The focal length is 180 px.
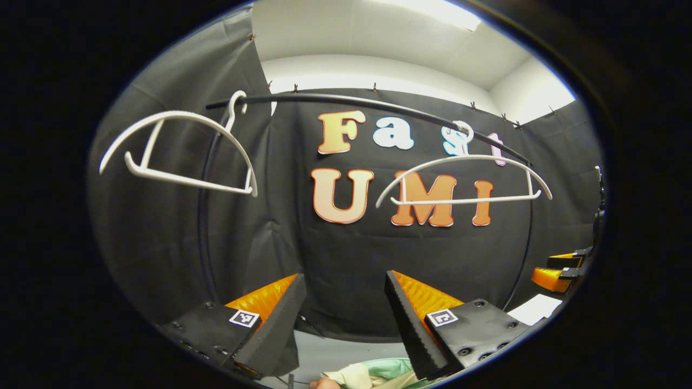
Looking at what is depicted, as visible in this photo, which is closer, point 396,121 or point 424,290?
point 424,290

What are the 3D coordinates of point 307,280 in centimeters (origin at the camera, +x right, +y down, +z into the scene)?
(-22.7, 57.2, 92.6)

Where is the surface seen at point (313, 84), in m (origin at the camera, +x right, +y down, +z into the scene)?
(-0.260, -1.069, 1.126)

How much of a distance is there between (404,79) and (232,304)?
71.05 inches

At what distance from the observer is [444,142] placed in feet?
2.99

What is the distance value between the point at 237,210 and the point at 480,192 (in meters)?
1.28

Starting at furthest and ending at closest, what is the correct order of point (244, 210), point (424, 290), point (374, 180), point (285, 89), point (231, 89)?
point (285, 89)
point (374, 180)
point (244, 210)
point (231, 89)
point (424, 290)

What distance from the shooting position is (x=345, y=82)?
3.716 feet

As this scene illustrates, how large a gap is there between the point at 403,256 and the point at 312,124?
1.03 metres

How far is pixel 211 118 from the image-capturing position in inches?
16.94

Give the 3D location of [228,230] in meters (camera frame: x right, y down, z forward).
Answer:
(-0.487, 0.159, 0.590)

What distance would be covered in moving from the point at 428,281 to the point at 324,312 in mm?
691

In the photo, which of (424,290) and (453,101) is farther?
(453,101)

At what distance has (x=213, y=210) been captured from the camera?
50.6 centimetres

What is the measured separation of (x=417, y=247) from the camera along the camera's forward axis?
0.83 meters

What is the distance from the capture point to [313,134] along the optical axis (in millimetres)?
974

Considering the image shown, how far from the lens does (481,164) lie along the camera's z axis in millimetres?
813

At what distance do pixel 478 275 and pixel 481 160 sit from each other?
81.8 centimetres

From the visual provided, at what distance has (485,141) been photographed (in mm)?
318

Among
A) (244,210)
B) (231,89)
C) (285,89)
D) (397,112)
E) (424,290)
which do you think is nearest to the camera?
(424,290)

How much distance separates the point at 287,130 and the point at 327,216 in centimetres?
66.0

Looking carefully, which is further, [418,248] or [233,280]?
[418,248]

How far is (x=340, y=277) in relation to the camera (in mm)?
881
